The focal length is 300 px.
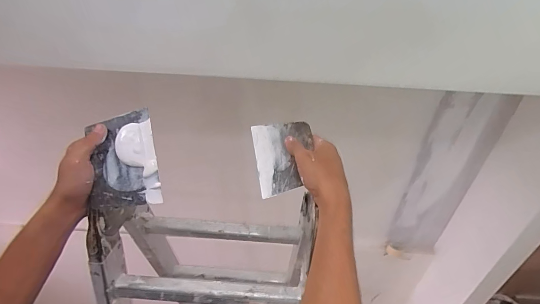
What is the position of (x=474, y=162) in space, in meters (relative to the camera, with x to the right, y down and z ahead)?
(1.000, 0.049, 1.485)

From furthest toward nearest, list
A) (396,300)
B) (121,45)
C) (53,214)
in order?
(396,300) → (121,45) → (53,214)

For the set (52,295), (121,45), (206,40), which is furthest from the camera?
(52,295)

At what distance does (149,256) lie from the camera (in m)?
0.641

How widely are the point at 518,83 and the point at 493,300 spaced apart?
1.857m

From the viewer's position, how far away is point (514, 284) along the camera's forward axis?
2053 mm

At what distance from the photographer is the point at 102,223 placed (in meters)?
0.436

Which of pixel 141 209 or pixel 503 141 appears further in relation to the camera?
pixel 503 141

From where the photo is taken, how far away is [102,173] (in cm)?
42.0

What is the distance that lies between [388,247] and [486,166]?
673 millimetres

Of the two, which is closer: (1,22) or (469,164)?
(1,22)

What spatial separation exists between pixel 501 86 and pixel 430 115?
1.582 feet

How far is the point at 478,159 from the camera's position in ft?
4.826

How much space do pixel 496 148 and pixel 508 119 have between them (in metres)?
0.167

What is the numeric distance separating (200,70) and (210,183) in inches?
32.58

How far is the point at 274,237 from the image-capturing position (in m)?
0.590

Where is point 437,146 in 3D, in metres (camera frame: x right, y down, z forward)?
(0.803, -0.026, 1.453)

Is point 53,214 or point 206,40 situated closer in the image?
point 53,214

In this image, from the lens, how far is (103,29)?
71.1 centimetres

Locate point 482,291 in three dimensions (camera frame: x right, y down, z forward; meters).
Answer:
(1.050, 0.691, 1.503)

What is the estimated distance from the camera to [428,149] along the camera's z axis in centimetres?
147.4

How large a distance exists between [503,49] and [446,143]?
0.745m

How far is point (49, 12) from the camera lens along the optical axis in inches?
27.30
